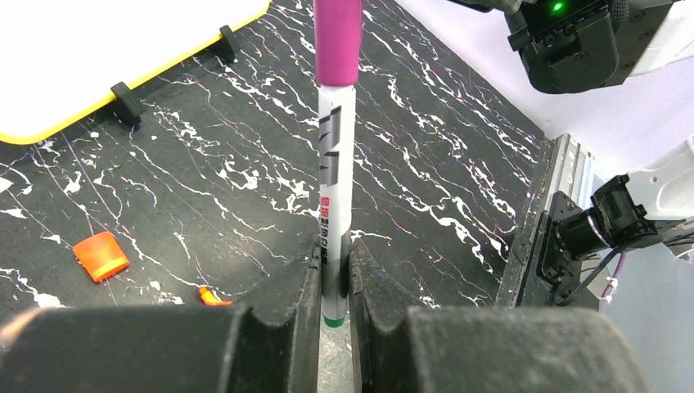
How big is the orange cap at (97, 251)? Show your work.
Real size ≈ 3.6 cm
Endpoints: (88, 236), (113, 276)
Size in pixels = sqrt((113 - 88)^2 + (276 - 236)^2) = 47 px
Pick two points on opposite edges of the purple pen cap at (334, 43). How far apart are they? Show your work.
Real size ≈ 1.1 cm
Endpoints: (315, 43), (361, 43)
Size in pixels = 361 - 315 = 46 px
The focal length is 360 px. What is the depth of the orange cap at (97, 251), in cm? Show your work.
Distance = focal length * real size / size in pixels = 360 * 3.6 / 47 = 27.6 cm
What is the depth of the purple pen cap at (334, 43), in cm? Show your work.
Distance = focal length * real size / size in pixels = 360 * 1.1 / 46 = 8.6 cm
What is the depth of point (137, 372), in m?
0.03
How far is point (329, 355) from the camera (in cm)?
32.2
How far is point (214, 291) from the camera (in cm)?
30.5
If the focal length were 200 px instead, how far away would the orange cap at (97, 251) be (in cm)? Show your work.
Distance = focal length * real size / size in pixels = 200 * 3.6 / 47 = 15.3 cm
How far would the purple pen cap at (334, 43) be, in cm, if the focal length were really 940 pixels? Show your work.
Distance = focal length * real size / size in pixels = 940 * 1.1 / 46 = 22.5 cm
